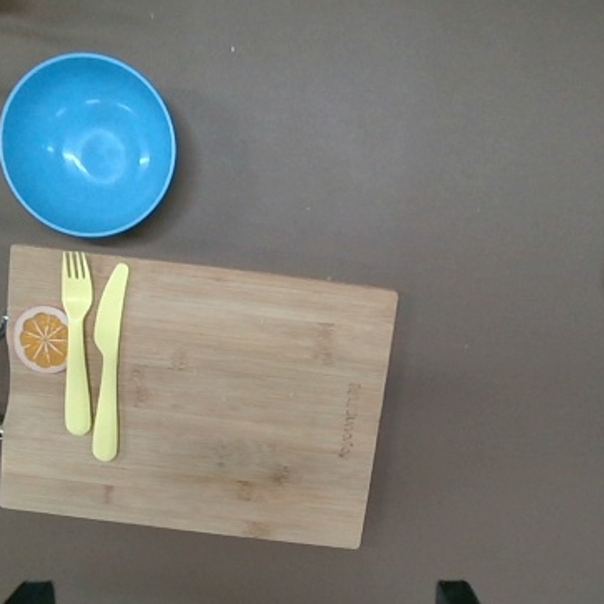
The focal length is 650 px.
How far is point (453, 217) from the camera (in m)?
0.55
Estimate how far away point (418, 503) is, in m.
0.60
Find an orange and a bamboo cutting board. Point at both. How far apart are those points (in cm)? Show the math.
Orange: at (40, 328), depth ≈ 55.2 cm
Bamboo cutting board: at (255, 373), depth ≈ 56.4 cm
Gap in the image plane ≈ 18.8 cm
Depth gap = 56.4 − 55.2 = 1.2 cm
Distance = √(gap in the image plane² + depth gap²) = √(18.8² + 1.2²) = 18.8 cm
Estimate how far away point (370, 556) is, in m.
0.61
